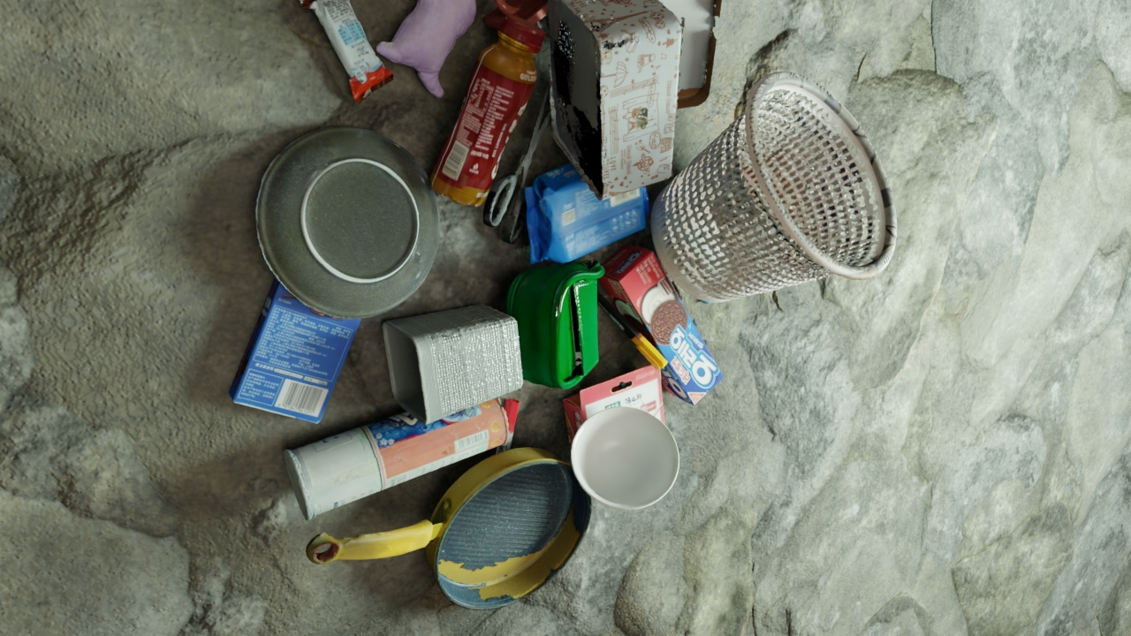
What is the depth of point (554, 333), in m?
0.836
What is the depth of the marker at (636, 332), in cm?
93.1
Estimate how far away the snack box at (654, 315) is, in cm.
96.0
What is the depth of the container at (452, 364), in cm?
81.6
